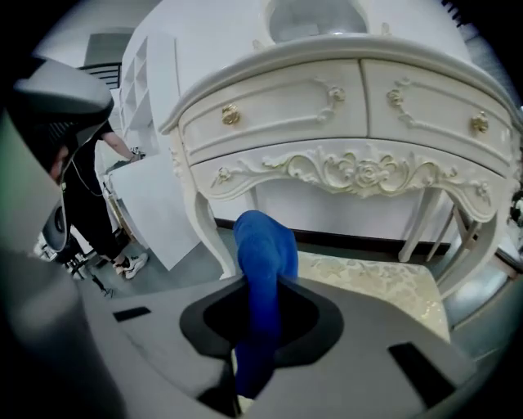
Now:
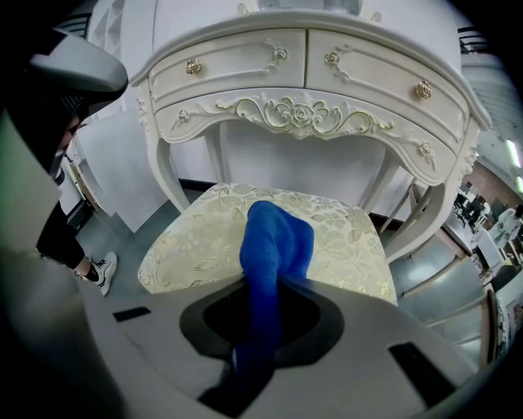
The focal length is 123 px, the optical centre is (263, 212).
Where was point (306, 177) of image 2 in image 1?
[347, 215]
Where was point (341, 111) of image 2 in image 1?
[409, 164]
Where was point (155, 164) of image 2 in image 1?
[193, 216]
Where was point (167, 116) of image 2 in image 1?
[204, 172]
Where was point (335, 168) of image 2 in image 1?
[377, 202]
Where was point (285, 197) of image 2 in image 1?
[353, 273]
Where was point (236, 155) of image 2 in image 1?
[271, 197]
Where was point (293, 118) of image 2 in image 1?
[359, 177]
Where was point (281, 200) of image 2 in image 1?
[350, 278]
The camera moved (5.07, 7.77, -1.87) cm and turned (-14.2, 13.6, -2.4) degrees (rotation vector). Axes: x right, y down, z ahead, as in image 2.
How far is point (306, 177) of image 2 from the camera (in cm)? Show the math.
Match in image 1: (347, 215)
Lens distortion: too large to triangulate
Depth ≈ 68.2 cm
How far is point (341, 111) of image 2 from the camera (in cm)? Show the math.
Match in image 1: (409, 164)
Lens distortion: too large to triangulate
Depth ≈ 15.0 cm
